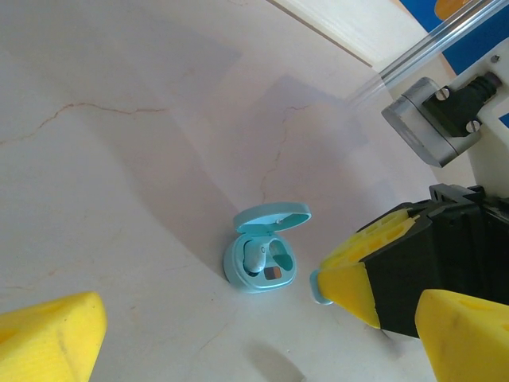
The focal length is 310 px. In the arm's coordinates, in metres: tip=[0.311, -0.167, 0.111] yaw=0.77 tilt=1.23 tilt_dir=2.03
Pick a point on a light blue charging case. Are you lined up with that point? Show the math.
Light blue charging case: pixel (258, 262)
Going straight down, the gripper lands at: (133, 355)
Error right in the image ≈ 0.059 m
Error up in the image ≈ 0.057 m
Image right, in the arm's axes = (cos(yaw), sin(yaw)) = (cos(0.77), sin(0.77)) = (0.718, 0.696)
Image up, in the arm's axes = (-sin(yaw), cos(yaw)) = (-0.696, 0.718)
Move = error right × image right + error up × image up = 0.059 × (0.718, 0.696) + 0.057 × (-0.696, 0.718) = (0.003, 0.082) m
Goal = tip + move = (0.311, -0.167) + (0.003, 0.082) = (0.314, -0.085) m
Distance to move = √(0.003² + 0.082²) = 0.082 m
Lined up (within 0.02 m)? 0.082 ≥ 0.02, so no
